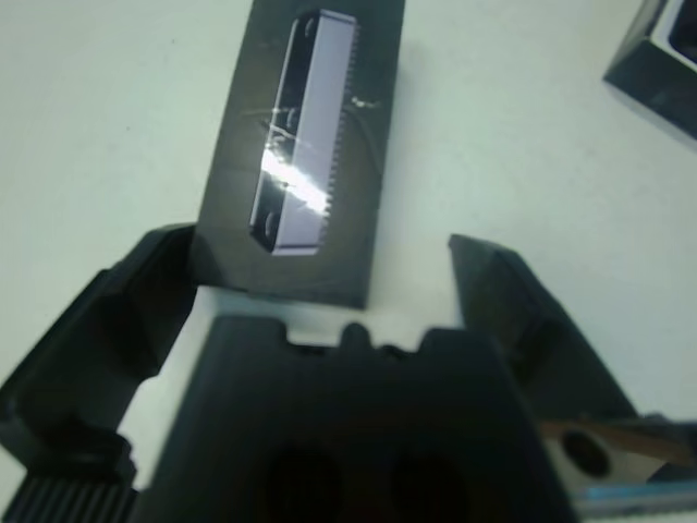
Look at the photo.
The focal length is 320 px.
What is the true 3D distance from the lid located at (317, 163) to the spot at (182, 291)?
Answer:
5.7 centimetres
Checking: how far is the lid located at (317, 163) from my camera right now?
Answer:
10.4 centimetres
How far is the spot at (69, 238) from where the picture was taken?
Answer:
12.8 centimetres
Range to the spot at (508, 34)?
Answer:
14.4 centimetres
Could you check which is nearer to the camera, the spot at (609, 37) or the spot at (182, 291)?
Answer:
the spot at (182, 291)
